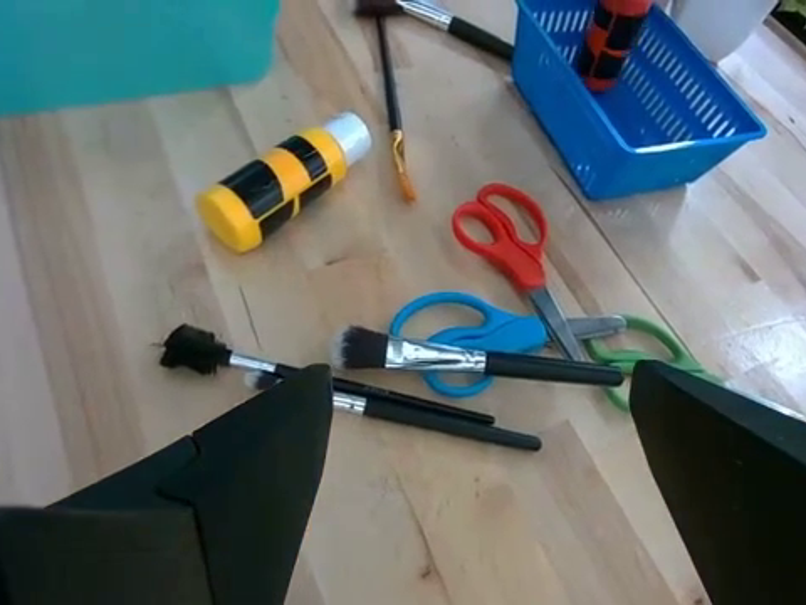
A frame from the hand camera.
<question>Would swinging the camera right bring the paint bottle near <262, 195> closer to the middle of the image?</question>
<answer>No</answer>
<question>Does the right side of the frame lie nearer to the paint bottle near <262, 195> than the left side does?</question>
<answer>No</answer>
